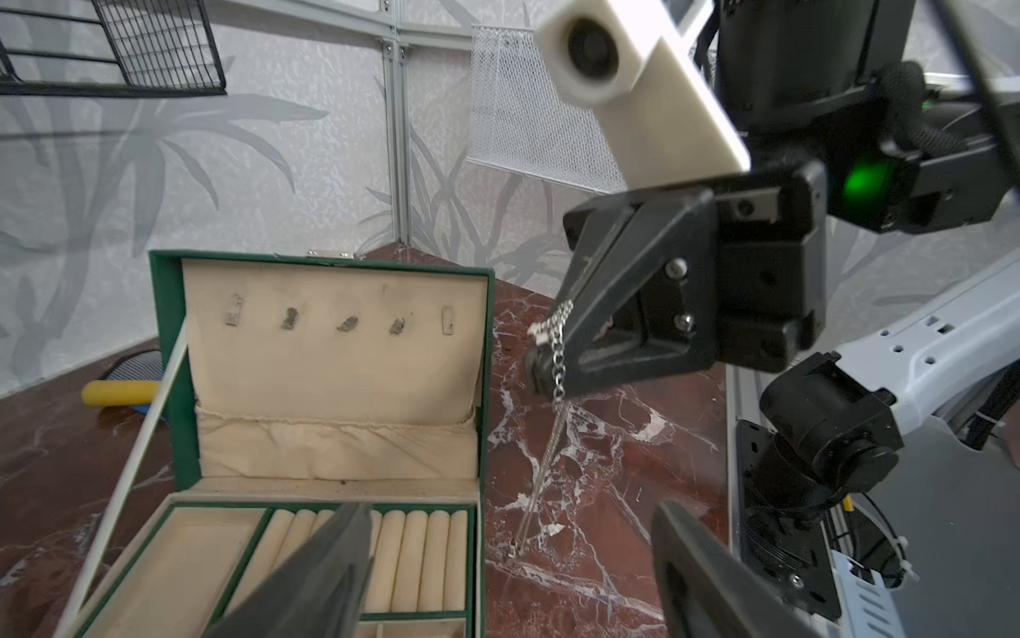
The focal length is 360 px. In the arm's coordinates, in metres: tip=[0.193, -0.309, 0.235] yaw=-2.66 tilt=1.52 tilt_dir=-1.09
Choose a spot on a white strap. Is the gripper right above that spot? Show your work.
White strap: at (138, 442)
Spot straight below the gripper: below the image
Gap right in the image ≈ -0.227 m
Gap up in the image ≈ 0.105 m
Image right, in the arm's axes = (cos(yaw), sin(yaw)) = (cos(-2.66), sin(-2.66)) = (-0.886, -0.463)
Image up, in the arm's axes = (-sin(yaw), cos(yaw)) = (0.463, -0.886)
Move = gap right × image right + gap up × image up = -0.227 × (-0.886, -0.463) + 0.105 × (0.463, -0.886) = (0.250, 0.012) m
Goal = tip + move = (0.193, -0.309) + (0.250, 0.012) = (0.443, -0.297) m
Distance to move = √(0.250² + 0.012²) = 0.250 m
Lined up (within 0.02 m)? 0.250 ≥ 0.02, so no
